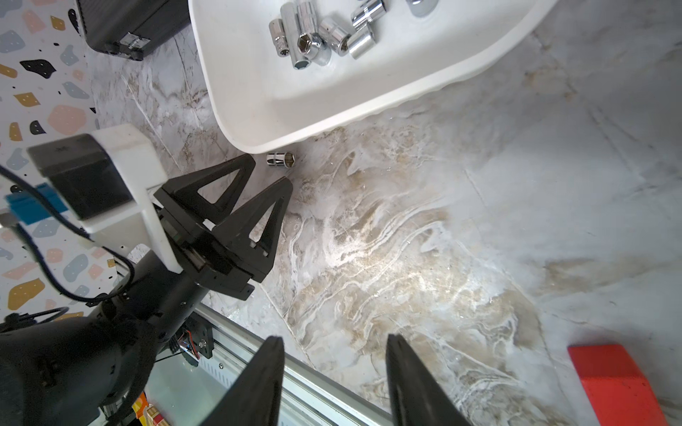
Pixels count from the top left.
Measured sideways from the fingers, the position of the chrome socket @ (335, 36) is 0.003 metres to the left.
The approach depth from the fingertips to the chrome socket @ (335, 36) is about 0.174 metres.
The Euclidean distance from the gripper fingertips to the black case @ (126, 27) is 0.406 metres.
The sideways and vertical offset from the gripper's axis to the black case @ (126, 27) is 0.253 metres to the left and 0.144 metres up.
